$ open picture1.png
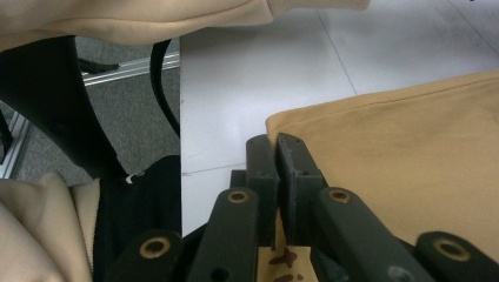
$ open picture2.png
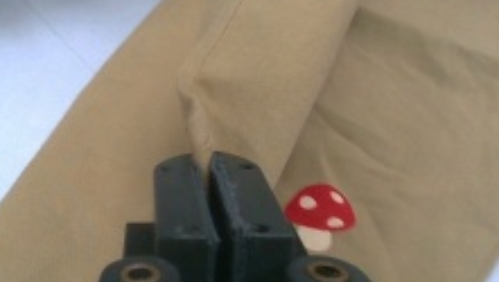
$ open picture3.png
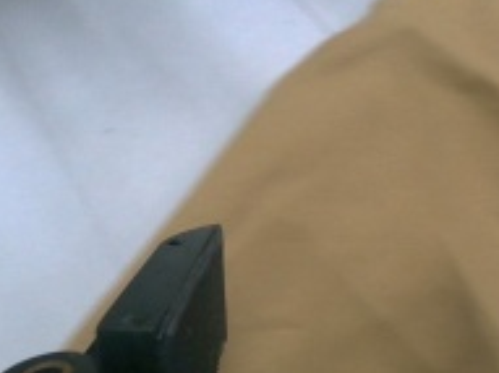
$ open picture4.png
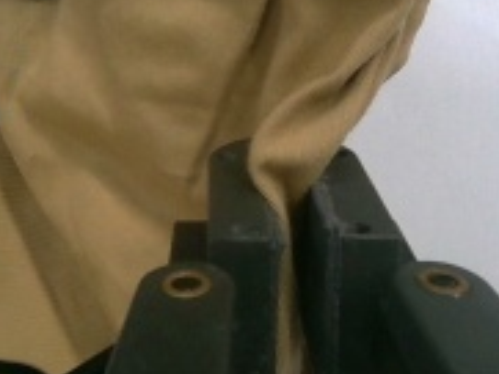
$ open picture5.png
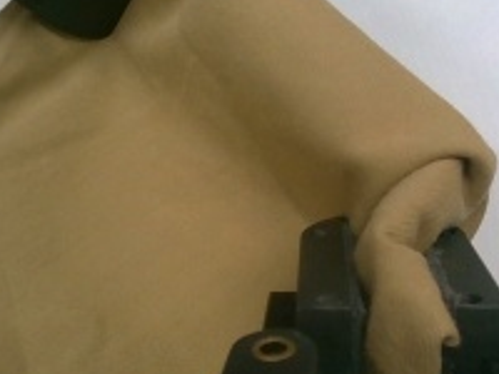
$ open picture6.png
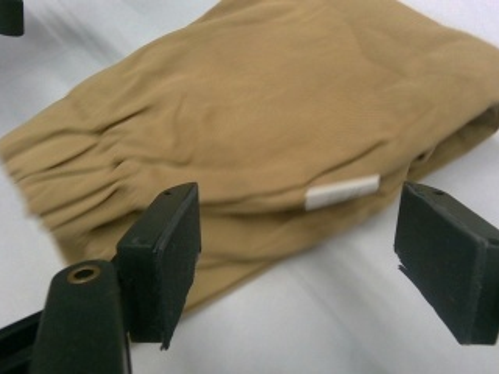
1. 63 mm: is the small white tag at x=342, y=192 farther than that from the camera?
Yes.
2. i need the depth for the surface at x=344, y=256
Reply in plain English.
The range from the camera to the surface at x=344, y=256 is 146 mm.
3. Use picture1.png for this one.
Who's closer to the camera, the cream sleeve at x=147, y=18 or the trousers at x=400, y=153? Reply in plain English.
For the cream sleeve at x=147, y=18 versus the trousers at x=400, y=153, closer to the camera is the trousers.
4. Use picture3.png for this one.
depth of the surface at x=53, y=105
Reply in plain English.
The photo places the surface at x=53, y=105 at a depth of 193 mm.
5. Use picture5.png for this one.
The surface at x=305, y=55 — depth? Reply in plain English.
The z-distance from the camera to the surface at x=305, y=55 is 111 mm.
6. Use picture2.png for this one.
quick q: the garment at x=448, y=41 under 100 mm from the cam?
No.
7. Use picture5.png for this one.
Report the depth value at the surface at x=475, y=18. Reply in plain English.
In camera coordinates, the surface at x=475, y=18 has a depth of 234 mm.
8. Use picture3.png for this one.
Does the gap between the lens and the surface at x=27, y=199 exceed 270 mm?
No.
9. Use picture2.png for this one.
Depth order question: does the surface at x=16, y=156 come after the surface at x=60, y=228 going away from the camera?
Yes.
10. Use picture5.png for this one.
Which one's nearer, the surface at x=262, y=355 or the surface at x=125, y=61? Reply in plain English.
Looking at the surface at x=262, y=355 and the surface at x=125, y=61, what sits nearer the lens is the surface at x=262, y=355.
